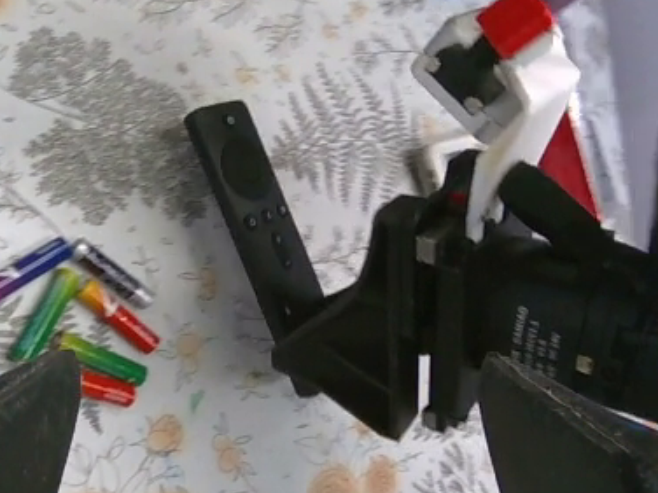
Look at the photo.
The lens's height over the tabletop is 277 mm.
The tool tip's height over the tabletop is 165 mm.
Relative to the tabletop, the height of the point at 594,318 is 178 mm.
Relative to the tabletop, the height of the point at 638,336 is 190 mm.
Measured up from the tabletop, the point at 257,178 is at 32 mm.
